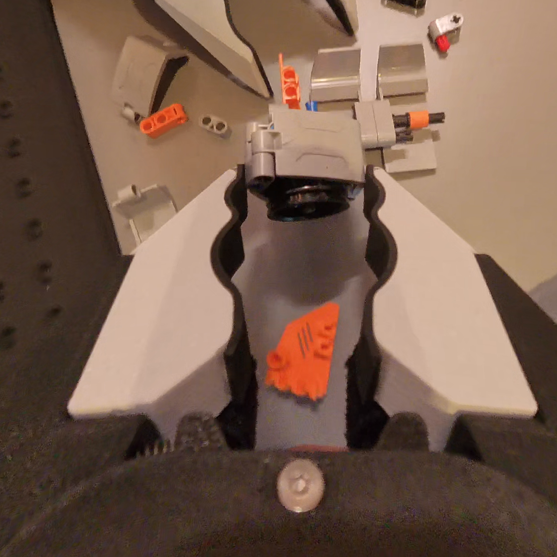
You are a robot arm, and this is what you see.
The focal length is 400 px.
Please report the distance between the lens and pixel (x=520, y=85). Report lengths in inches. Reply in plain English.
From the lens, pixel (x=520, y=85) is about 6.5 inches away.
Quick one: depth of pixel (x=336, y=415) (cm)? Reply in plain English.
In this image, the depth of pixel (x=336, y=415) is roughly 18.5 centimetres.
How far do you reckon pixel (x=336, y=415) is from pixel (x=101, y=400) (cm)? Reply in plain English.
The distance of pixel (x=336, y=415) from pixel (x=101, y=400) is about 13.3 centimetres.
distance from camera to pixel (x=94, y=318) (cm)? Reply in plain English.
From the viewpoint of this photo, pixel (x=94, y=318) is 8.1 centimetres away.
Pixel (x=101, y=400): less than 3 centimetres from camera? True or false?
False
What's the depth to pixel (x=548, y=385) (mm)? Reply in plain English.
In camera coordinates, pixel (x=548, y=385) has a depth of 67 millimetres.
